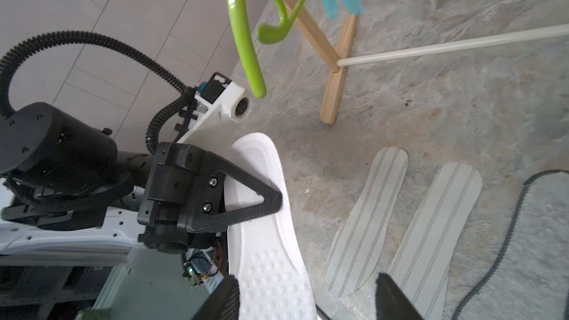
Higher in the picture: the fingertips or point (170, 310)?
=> the fingertips
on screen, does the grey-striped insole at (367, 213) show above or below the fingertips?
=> above
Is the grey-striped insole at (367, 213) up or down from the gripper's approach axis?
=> down
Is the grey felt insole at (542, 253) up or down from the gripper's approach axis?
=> down
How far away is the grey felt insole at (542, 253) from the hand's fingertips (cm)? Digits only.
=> 30.7
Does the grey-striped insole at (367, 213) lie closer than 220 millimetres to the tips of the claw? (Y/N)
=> N
